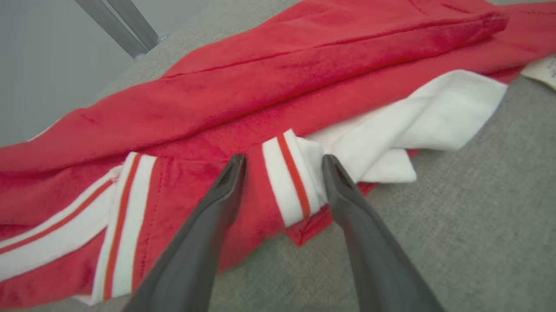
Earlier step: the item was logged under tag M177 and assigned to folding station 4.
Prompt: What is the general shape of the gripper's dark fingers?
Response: Long and narrow

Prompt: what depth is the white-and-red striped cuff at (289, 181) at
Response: Around 0.090 m.

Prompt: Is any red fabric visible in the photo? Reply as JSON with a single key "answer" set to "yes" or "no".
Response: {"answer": "yes"}

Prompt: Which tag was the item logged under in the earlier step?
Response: The item was logged under tag M177.

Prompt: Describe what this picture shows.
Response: Two dark gripper fingers are at a striped edge of a red and white piece of clothing lying on a grey surface.

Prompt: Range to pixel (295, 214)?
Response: Somewhere near 0.087 m.

